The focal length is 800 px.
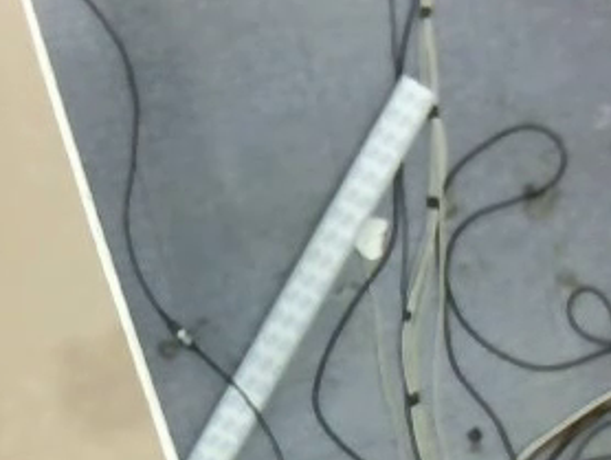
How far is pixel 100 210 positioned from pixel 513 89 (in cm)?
69.4

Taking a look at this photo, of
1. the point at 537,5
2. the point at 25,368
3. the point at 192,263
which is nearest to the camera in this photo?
the point at 25,368

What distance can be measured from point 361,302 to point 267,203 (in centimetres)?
21.3

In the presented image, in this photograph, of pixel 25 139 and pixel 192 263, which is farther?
pixel 192 263

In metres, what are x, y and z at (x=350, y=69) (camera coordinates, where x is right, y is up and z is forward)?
(0.073, 0.255, 1.256)

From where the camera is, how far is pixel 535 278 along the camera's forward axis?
4.260 ft

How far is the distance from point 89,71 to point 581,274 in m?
0.86

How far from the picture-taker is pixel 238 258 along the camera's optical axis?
1.22 meters

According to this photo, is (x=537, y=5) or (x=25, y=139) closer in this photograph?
(x=25, y=139)

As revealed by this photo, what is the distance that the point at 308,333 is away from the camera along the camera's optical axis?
123.5 centimetres

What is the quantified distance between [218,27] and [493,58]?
17.66 inches

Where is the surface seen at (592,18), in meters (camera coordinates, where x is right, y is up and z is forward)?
(0.504, 0.381, 1.327)

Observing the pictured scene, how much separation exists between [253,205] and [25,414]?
0.92m

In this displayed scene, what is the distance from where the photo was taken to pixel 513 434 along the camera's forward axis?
1.29 meters

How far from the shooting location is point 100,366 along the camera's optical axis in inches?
12.55

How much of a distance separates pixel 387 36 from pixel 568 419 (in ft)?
2.31

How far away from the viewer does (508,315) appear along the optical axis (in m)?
1.29

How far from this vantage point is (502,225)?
129.1 centimetres

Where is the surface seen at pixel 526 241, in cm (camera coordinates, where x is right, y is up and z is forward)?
(36.5, -1.1, 129.7)

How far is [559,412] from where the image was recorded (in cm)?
130.1

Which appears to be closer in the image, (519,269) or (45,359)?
(45,359)

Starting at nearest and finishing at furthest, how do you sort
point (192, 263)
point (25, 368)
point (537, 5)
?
point (25, 368) < point (192, 263) < point (537, 5)

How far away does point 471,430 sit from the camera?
1.27m
